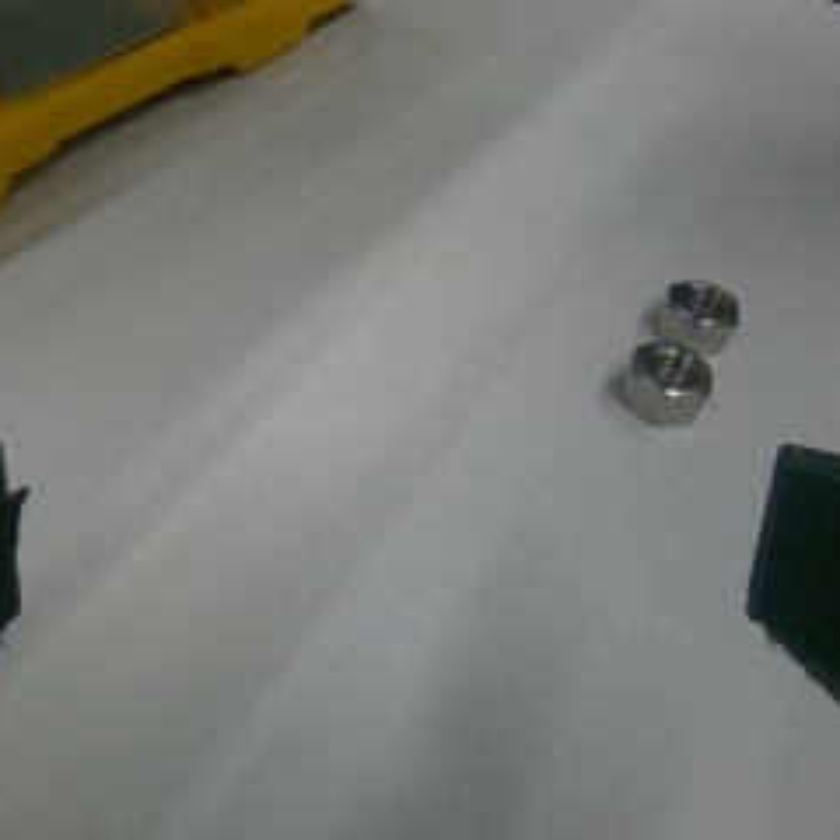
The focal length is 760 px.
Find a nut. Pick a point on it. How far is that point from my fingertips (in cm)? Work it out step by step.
Where the fingertips would meet: at (380, 470), depth: about 11.4 cm
Nut: at (666, 376), depth: about 20.7 cm
Forward = object depth - fingertip depth = 20.7 - 11.4 = 9.3 cm
Right of the fingertips: about 8.7 cm
Down from the fingertips: about -2.0 cm
Total distance = sqrt(forward^2 + right^2 + down^2) = sqrt(9.3^2 + 8.7^2 + (-2.0)^2) = 12.9 cm
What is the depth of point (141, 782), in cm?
14.3
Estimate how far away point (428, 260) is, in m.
0.258
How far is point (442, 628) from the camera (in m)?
0.168
